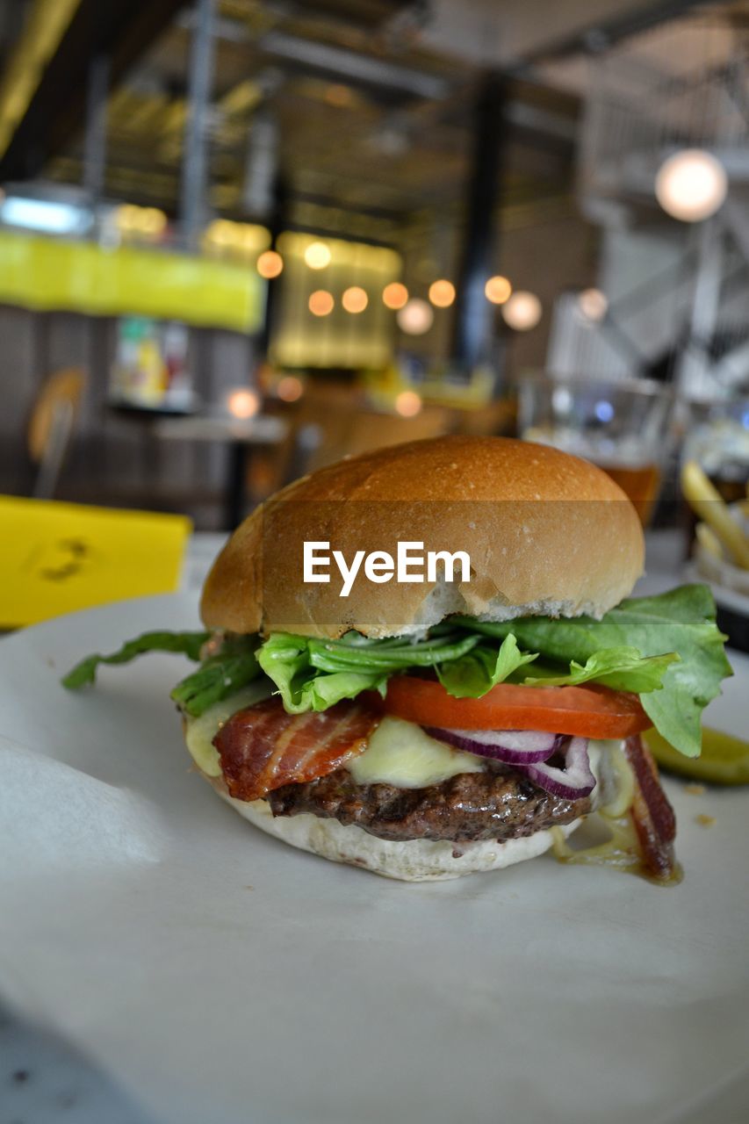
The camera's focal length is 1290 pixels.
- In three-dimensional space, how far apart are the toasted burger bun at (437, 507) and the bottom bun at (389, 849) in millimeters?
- The Euclidean distance from the toasted burger bun at (437, 507) to the bottom bun at (389, 849) measures 86 millimeters.
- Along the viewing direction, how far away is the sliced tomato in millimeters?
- Measured from the camera, the sliced tomato is 315 millimeters away.
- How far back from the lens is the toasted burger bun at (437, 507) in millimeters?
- The camera is separated from the toasted burger bun at (437, 507) by 328 millimeters.
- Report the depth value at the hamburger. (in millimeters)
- Measured from the camera, the hamburger is 328 millimeters away.
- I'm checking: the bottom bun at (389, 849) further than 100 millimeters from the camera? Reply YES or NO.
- YES
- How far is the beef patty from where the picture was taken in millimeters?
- Seen from the camera, the beef patty lies at a depth of 315 millimeters.
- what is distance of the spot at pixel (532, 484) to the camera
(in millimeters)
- From the lens, the spot at pixel (532, 484) is about 342 millimeters away.
